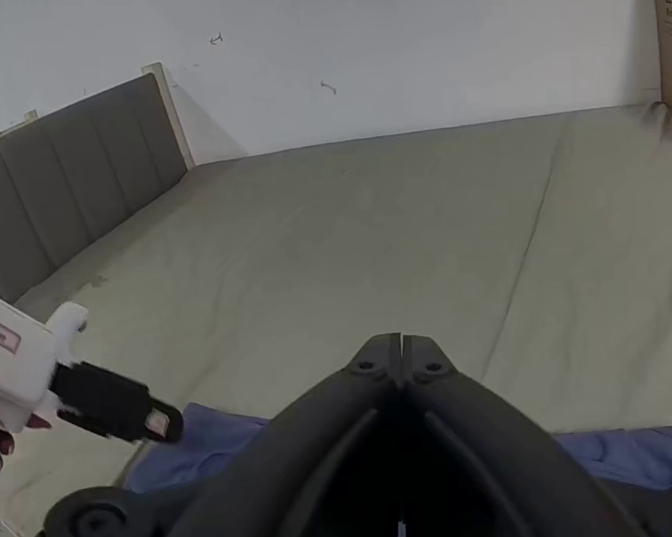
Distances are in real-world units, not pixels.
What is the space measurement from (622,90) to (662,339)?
86.1cm

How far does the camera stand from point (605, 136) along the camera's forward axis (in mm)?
801

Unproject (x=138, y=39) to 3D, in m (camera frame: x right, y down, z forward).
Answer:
(-0.718, -0.744, 1.296)

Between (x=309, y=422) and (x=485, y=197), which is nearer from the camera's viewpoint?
(x=309, y=422)

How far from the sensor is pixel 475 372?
1.459ft

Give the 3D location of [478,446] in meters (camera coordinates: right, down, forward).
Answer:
(0.023, 0.032, 0.071)

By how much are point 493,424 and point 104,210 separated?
1.28 meters

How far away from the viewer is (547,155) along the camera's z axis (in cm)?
80.8

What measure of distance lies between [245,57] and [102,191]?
58.1 centimetres

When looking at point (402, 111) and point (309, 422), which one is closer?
point (309, 422)

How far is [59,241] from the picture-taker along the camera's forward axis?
3.337 ft

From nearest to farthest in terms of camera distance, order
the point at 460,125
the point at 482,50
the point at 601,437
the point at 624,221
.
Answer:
the point at 601,437 → the point at 624,221 → the point at 482,50 → the point at 460,125

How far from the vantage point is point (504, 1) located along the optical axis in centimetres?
88.9

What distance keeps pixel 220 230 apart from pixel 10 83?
1700 mm

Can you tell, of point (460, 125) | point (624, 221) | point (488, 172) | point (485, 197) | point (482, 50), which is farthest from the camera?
point (460, 125)

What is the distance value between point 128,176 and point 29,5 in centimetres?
106.7

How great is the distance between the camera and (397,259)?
663 mm

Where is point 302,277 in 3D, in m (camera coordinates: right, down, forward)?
(-0.053, 0.015, 0.698)

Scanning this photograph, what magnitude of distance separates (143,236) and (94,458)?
66.3 centimetres

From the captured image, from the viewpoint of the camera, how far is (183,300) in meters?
0.73

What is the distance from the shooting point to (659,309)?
16.14 inches

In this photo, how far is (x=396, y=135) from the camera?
116.4 centimetres
